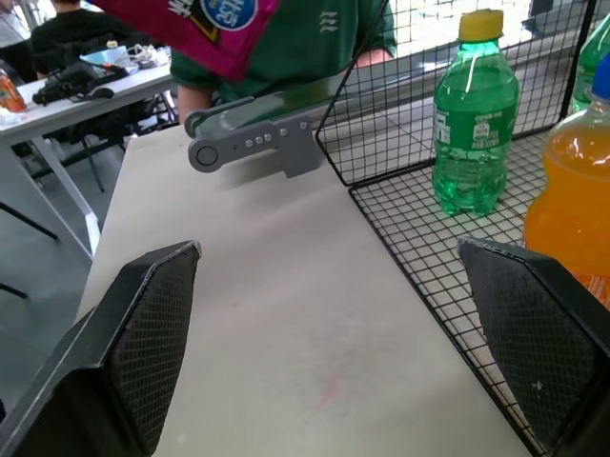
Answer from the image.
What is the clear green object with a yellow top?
A plastic soda bottle
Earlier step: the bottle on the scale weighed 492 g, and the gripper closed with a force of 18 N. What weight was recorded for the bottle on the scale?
The bottle's recorded weight was 492 g.
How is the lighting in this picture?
Bright background, with dimmer, hazy foreground
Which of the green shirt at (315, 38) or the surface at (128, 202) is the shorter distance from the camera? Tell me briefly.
Going with the surface at (128, 202).
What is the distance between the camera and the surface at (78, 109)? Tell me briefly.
Close to 1012 mm.
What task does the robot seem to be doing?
It seems to be handling bottled drinks in or near a black wire basket on a table.
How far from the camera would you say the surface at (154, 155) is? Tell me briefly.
About 586 mm from the camera.
